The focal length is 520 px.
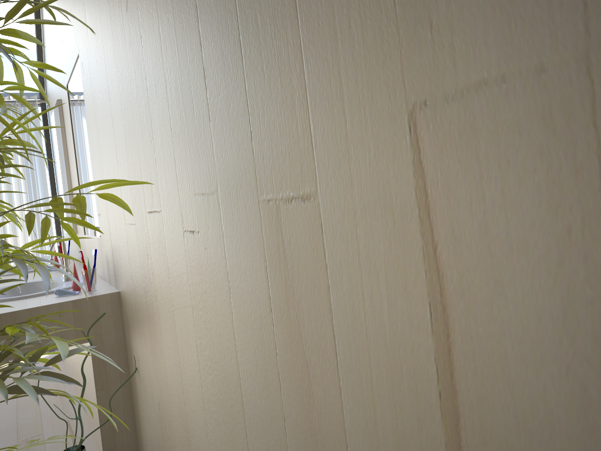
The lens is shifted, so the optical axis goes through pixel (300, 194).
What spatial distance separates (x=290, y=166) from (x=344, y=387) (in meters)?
0.30

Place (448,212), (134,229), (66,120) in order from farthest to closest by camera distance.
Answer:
(66,120)
(134,229)
(448,212)

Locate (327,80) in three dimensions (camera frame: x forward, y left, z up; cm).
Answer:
(62, -3, 13)

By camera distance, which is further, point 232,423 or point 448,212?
point 232,423

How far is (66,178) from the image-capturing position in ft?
10.9

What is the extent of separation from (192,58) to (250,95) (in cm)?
28

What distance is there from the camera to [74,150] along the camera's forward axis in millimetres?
2989

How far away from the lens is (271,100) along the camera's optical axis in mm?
750

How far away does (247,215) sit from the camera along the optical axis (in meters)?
0.87

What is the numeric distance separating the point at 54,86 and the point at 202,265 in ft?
9.97

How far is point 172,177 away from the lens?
125 cm

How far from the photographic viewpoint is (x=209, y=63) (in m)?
0.95

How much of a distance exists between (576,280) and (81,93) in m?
2.52

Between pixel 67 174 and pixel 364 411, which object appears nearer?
pixel 364 411

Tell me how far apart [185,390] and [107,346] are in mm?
861

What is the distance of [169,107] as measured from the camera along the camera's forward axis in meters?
1.20

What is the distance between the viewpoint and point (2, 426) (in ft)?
9.34

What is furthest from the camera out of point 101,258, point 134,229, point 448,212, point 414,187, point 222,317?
point 101,258

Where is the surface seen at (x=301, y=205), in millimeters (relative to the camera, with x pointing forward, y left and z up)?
(705, -1, -15)

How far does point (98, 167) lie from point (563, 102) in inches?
85.5

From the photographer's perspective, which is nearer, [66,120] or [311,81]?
[311,81]

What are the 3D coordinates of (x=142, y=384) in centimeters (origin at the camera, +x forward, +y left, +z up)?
(188, 57, -69)

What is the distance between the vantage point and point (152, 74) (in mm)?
1305
